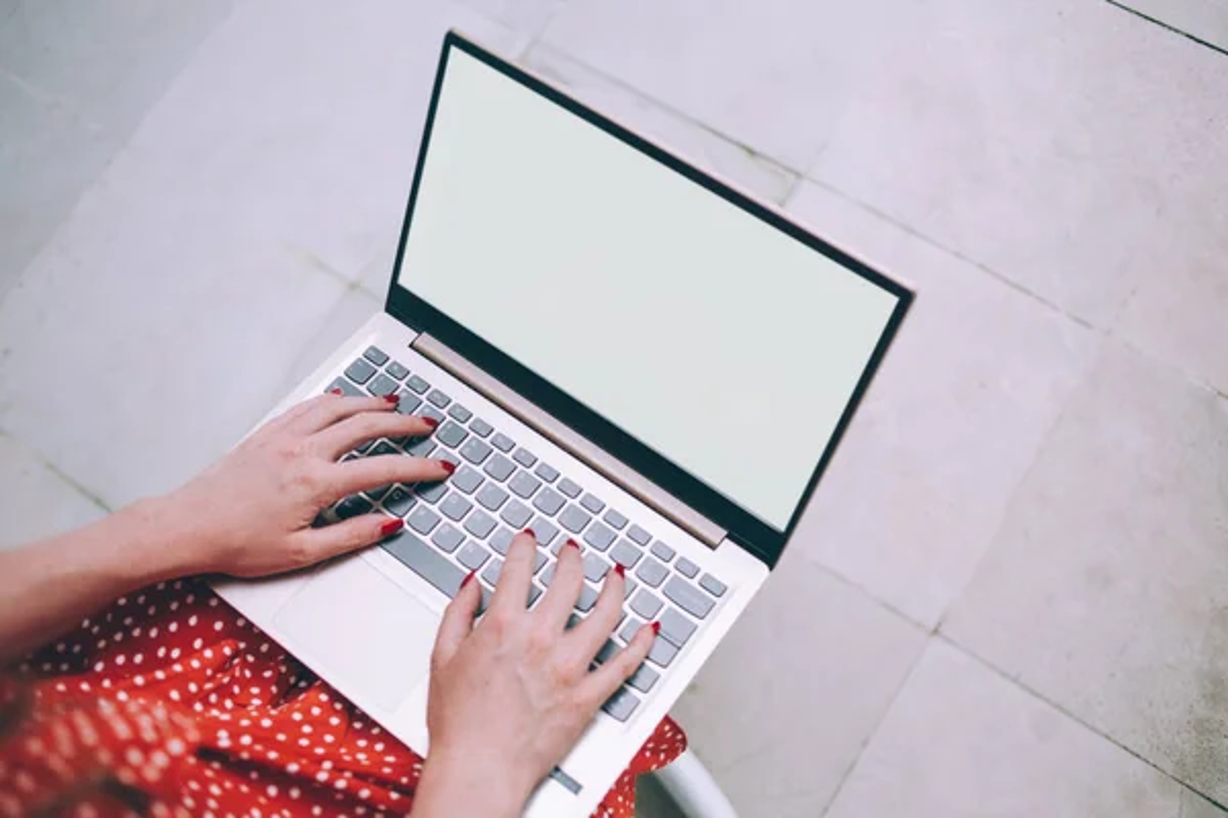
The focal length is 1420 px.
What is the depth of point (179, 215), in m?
1.353
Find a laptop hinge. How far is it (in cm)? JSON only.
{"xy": [574, 440], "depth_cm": 94.0}
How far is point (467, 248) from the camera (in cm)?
93.0
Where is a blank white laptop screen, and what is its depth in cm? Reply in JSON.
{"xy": [639, 291], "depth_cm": 89.6}
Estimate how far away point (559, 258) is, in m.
0.914
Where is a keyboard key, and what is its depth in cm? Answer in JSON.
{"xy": [426, 563], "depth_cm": 90.2}
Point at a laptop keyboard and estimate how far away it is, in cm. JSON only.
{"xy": [510, 508], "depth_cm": 92.0}
